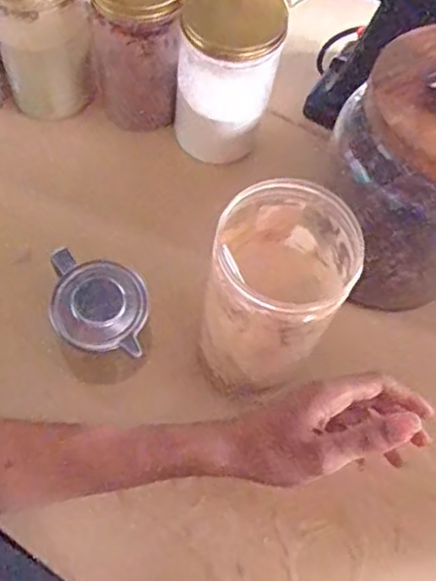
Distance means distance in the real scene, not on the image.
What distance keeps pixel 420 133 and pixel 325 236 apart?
9.2 centimetres

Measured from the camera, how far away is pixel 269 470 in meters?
0.449

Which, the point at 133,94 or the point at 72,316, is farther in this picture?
the point at 133,94

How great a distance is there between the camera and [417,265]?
22.37 inches

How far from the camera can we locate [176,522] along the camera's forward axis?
1.677 ft

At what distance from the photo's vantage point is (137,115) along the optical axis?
0.640 m

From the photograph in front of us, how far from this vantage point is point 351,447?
447 millimetres

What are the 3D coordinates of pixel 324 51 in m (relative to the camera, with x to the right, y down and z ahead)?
(0.120, -0.271, 0.720)

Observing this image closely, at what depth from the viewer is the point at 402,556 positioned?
1.743ft

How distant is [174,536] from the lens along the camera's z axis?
50.6cm

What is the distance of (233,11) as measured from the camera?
54.2cm

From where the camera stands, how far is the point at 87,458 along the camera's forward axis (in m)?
0.449

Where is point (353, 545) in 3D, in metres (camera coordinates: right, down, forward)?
(0.104, 0.198, 0.532)

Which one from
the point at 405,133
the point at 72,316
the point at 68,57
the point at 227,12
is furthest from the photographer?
the point at 68,57

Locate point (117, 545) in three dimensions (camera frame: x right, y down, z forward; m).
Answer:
(-0.076, 0.190, 0.493)

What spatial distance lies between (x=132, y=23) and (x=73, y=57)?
92mm

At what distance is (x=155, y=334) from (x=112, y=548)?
17.0 cm

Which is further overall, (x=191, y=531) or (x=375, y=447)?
(x=191, y=531)

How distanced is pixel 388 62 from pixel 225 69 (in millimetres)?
143

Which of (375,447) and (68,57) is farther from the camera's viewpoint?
(68,57)

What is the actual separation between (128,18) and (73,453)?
359 millimetres

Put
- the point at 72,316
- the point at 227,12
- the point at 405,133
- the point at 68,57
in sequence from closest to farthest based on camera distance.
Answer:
the point at 405,133, the point at 72,316, the point at 227,12, the point at 68,57

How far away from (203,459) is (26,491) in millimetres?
122
